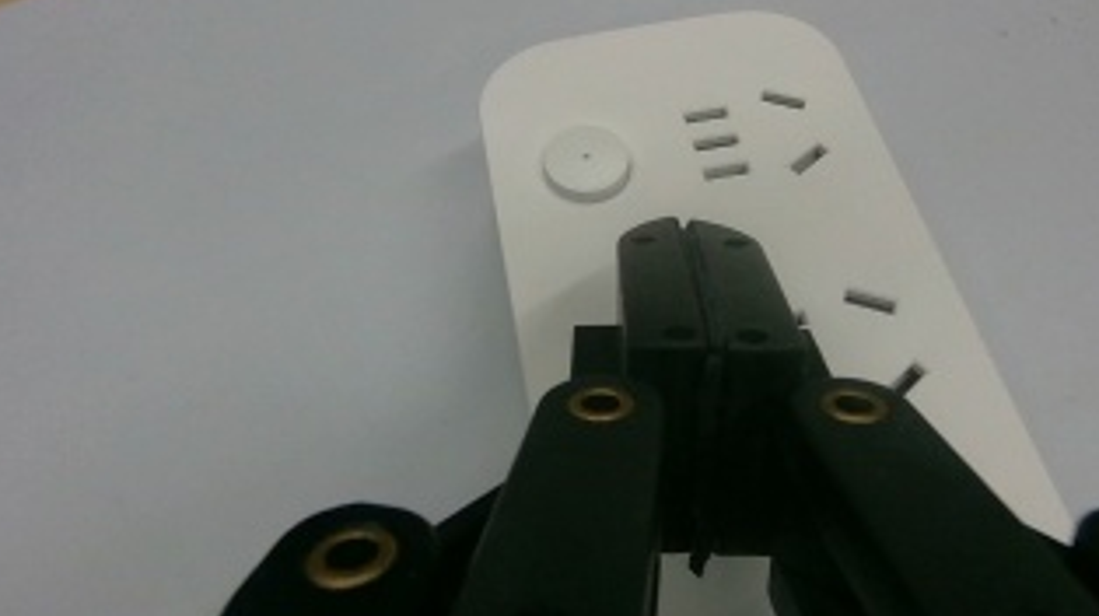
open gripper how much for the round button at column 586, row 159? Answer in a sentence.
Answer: It's about 1.5 cm across.
